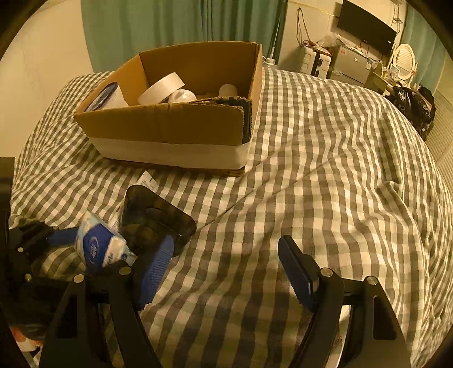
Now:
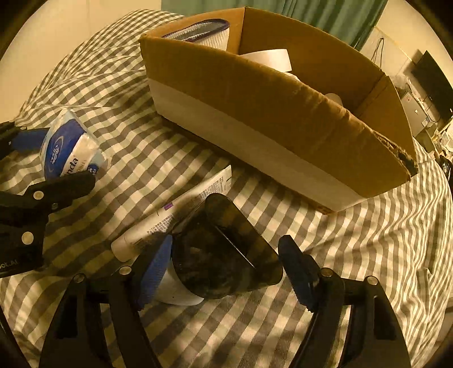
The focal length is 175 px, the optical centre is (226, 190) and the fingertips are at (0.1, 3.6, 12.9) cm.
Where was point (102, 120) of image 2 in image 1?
[71, 174]
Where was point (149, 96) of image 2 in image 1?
[95, 148]
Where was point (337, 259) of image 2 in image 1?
[255, 205]
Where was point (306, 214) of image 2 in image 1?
[218, 181]
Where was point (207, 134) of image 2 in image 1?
[136, 158]
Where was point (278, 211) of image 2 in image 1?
[194, 187]
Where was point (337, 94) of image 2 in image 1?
[230, 83]
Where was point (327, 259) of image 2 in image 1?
[244, 207]
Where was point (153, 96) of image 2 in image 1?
[96, 147]
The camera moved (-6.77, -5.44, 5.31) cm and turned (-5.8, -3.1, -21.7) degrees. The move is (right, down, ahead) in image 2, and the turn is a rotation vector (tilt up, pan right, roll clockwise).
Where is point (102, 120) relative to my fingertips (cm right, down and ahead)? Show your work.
Match in image 1: (71, 174)
Lens distortion: too large to triangulate
Estimated depth ≈ 14.5 cm
Right of the camera ≈ -13.5 cm
Down from the camera ≈ -7.7 cm
From the fingertips = (right, down, depth) − fingertips = (-13.5, -7.7, 14.5) − (0.1, 3.6, 12.9) = (-13.6, -11.3, 1.6) cm
Between the fingers? no
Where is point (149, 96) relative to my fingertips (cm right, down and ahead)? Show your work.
Match in image 1: (95, 148)
Lens distortion: too large to triangulate
Estimated depth ≈ 17.8 cm
Right of the camera ≈ -9.4 cm
Down from the camera ≈ -11.5 cm
From the fingertips = (right, down, depth) − fingertips = (-9.4, -11.5, 17.8) − (0.1, 3.6, 12.9) = (-9.5, -15.1, 4.9) cm
Between the fingers? no
